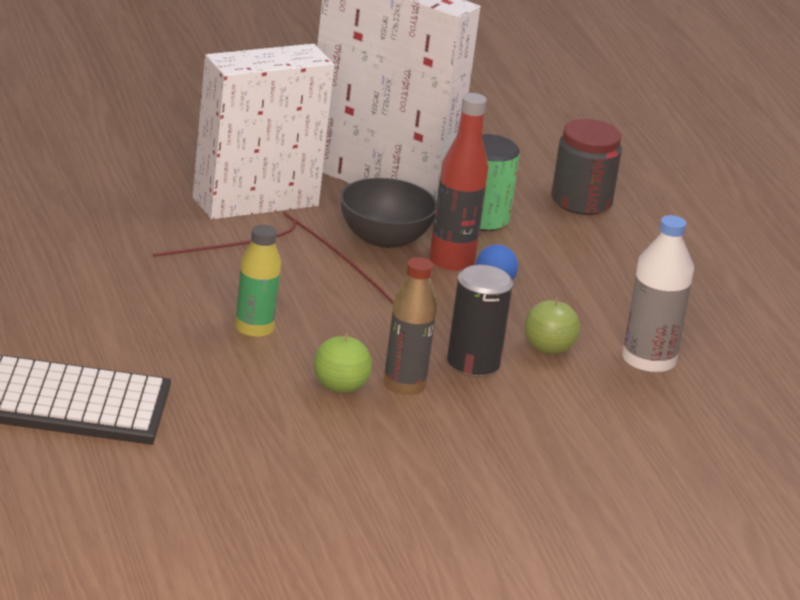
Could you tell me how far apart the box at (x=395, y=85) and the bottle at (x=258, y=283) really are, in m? 0.44
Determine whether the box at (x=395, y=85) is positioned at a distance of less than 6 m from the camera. yes
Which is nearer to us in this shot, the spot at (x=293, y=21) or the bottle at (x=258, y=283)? bottle at (x=258, y=283)
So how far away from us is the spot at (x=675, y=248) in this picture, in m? 3.50
